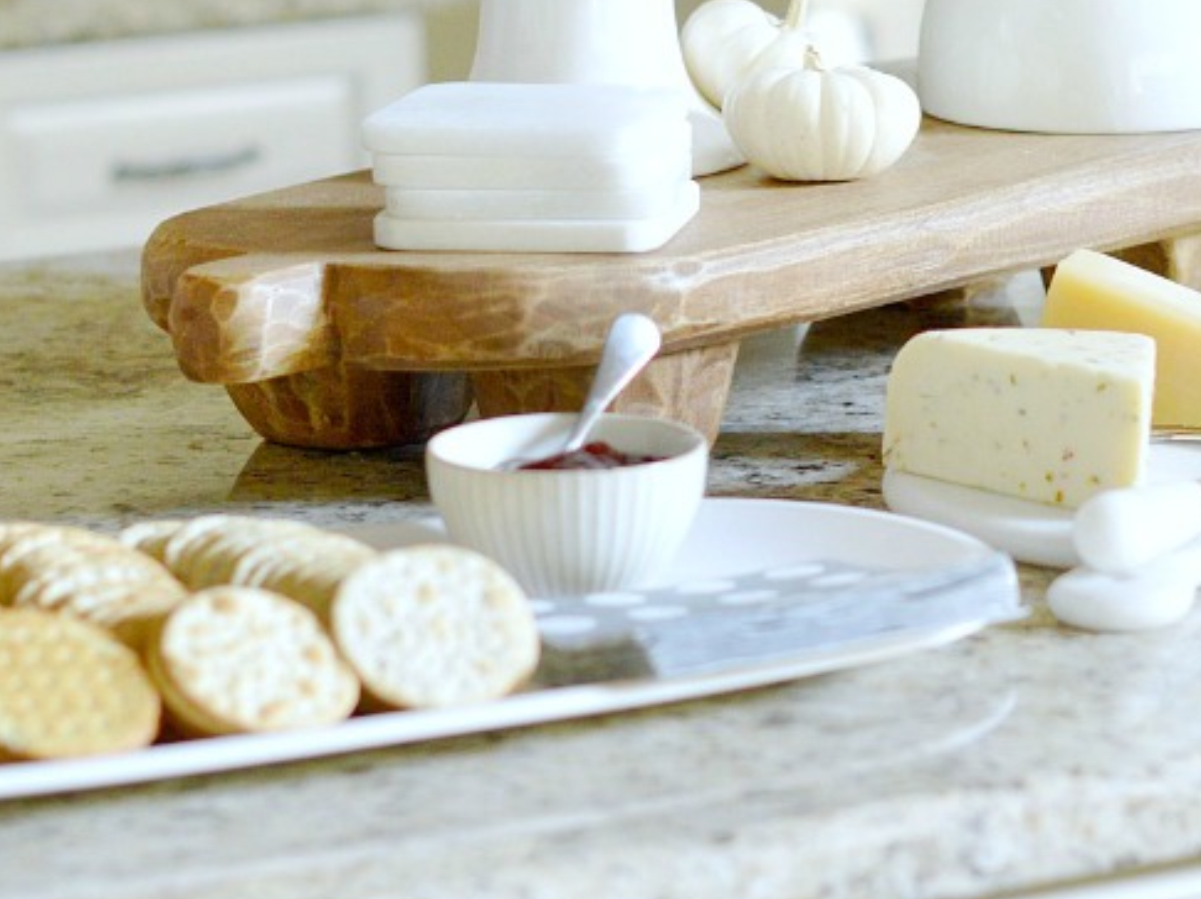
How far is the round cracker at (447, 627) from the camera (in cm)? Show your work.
Edge pixels: (328, 627), (538, 627)
Actual size ~ 6.5 cm
Apparent size = 538 - 328 = 210 px
Focal length ~ 5640 px
Distance = focal length * actual size / apparent size = 5640 * 6.5 / 210 = 174.6 cm
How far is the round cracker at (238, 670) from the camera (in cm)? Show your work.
Edge pixels: (148, 670), (351, 670)
Actual size ~ 6.2 cm
Apparent size = 351 - 148 = 203 px
Distance = focal length * actual size / apparent size = 5640 * 6.2 / 203 = 172.3 cm
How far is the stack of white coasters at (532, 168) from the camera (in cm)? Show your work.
Edge pixels: (370, 168), (692, 168)
Actual size ~ 11.1 cm
Apparent size = 692 - 370 = 322 px
Distance = focal length * actual size / apparent size = 5640 * 11.1 / 322 = 194.4 cm
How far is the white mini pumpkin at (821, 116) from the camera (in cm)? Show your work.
Edge pixels: (722, 107), (921, 107)
Actual size ~ 7.2 cm
Apparent size = 921 - 722 = 199 px
Distance = focal length * actual size / apparent size = 5640 * 7.2 / 199 = 204.1 cm
